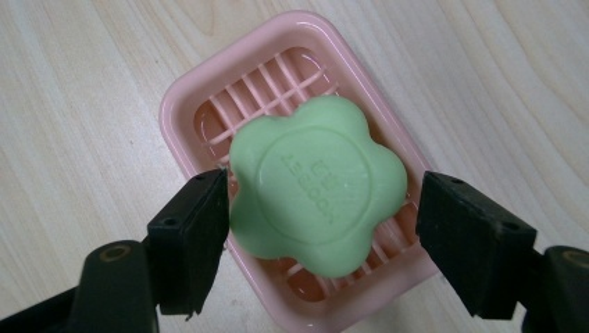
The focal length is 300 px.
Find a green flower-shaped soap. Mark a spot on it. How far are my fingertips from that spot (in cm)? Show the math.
Where the fingertips would meet: pixel (317, 183), depth ≈ 11.2 cm
Green flower-shaped soap: pixel (321, 179), depth ≈ 10.2 cm
Forward = object depth - fingertip depth = 10.2 - 11.2 = -1.0 cm
Right of the fingertips ≈ 0.0 cm
Down from the fingertips ≈ -0.2 cm
Straight-line distance = sqrt(forward^2 + right^2 + down^2) = sqrt((-1.0)^2 + 0.0^2 + (-0.2)^2) = 1.0 cm
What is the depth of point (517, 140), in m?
0.15
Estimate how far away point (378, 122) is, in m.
0.12
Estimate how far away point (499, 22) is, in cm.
14.9
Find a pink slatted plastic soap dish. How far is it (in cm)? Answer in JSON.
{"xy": [291, 63], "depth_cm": 13.8}
